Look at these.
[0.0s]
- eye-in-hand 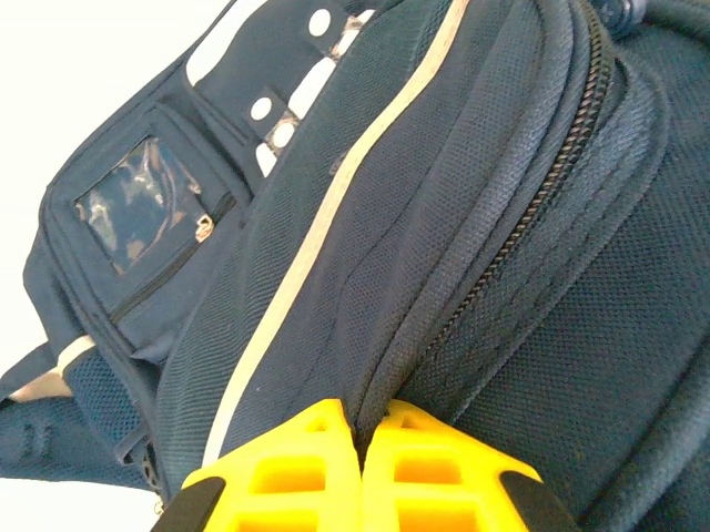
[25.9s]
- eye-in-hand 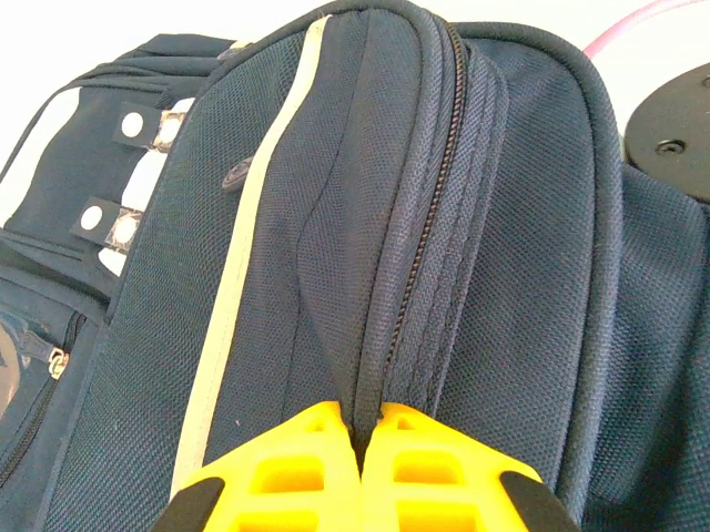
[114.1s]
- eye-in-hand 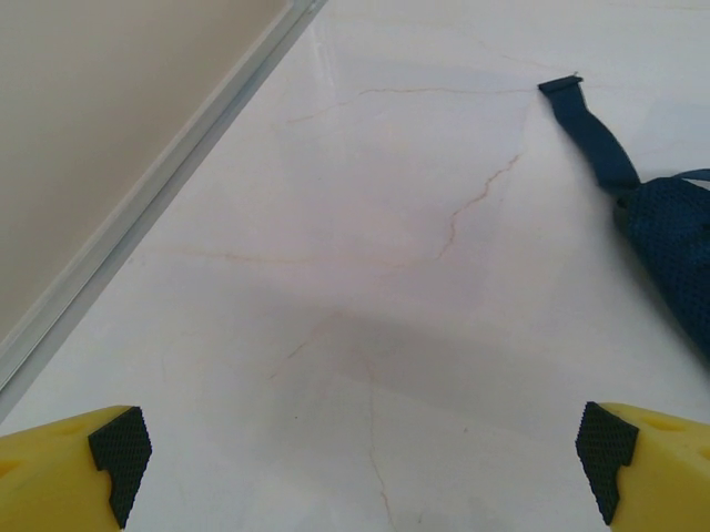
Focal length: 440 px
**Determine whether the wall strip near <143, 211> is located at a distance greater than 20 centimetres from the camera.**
yes

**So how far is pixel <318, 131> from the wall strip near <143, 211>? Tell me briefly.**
Around 13.2 centimetres, point to point.

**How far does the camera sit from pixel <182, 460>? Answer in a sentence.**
It's about 19.9 centimetres away.

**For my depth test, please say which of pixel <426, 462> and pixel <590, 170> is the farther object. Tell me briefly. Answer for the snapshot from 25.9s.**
pixel <590, 170>

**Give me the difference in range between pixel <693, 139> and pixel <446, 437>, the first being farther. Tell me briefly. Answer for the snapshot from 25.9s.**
Around 4.0 centimetres deeper.

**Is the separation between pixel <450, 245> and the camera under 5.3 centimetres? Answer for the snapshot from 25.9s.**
no

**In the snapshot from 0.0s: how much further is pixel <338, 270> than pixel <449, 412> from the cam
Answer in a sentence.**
Pixel <338, 270> is farther by 2.1 centimetres.

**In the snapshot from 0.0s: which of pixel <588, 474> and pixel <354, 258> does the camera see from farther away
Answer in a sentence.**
I'd go with pixel <354, 258>.

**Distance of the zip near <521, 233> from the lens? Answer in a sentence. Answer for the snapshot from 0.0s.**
It's roughly 7.8 centimetres from the lens.

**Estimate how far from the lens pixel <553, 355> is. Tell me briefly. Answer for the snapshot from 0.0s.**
Looks like 8.2 centimetres.

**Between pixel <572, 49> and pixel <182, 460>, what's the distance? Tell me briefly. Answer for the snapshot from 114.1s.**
Estimated: 37.6 centimetres.

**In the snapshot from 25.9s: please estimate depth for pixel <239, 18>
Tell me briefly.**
Estimated at 38.8 centimetres.

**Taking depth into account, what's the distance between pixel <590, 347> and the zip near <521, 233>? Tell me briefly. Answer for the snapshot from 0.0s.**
About 2.5 centimetres.

